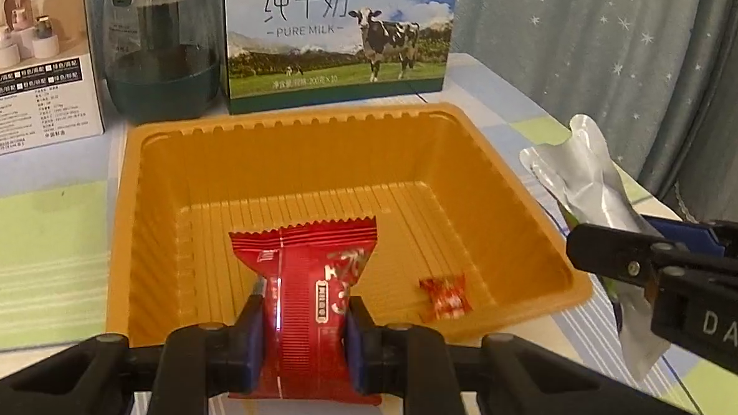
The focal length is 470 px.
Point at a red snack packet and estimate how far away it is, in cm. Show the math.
Position in the image: (310, 267)
Opposite edges: (303, 224), (306, 398)
Size in pixels = sqrt((306 - 303)**2 + (398 - 224)**2) = 174 px
Physical size ~ 5.7 cm
Distance from the camera = focal length * physical size / size in pixels = 470 * 5.7 / 174 = 15.4 cm
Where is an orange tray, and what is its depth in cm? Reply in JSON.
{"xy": [449, 205], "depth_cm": 37.3}
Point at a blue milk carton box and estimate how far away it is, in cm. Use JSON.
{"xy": [327, 10], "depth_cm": 46.9}
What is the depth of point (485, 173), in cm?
33.5
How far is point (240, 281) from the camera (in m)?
0.315
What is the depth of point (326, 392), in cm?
13.6
